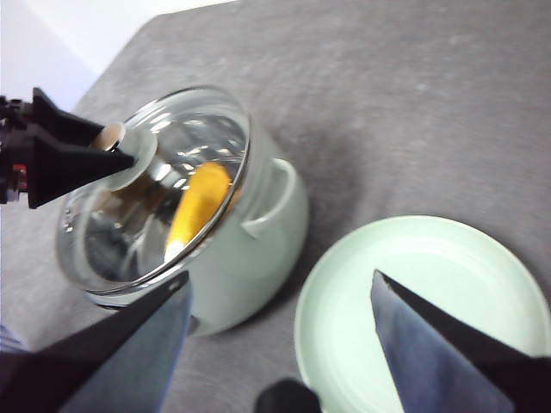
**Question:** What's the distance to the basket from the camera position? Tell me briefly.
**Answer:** I don't see the basket anywhere in the frame.

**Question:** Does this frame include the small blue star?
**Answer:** no

